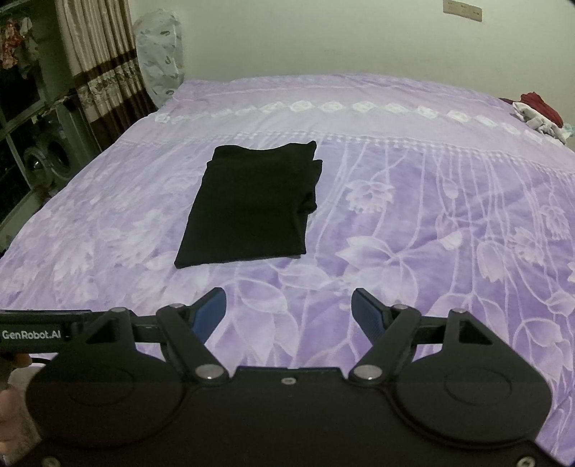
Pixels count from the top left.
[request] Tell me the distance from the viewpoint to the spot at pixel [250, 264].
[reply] 33.8 cm
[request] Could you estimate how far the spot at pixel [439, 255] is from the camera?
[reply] 31.4 cm
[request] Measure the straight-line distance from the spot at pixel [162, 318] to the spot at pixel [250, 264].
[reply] 25.6 cm
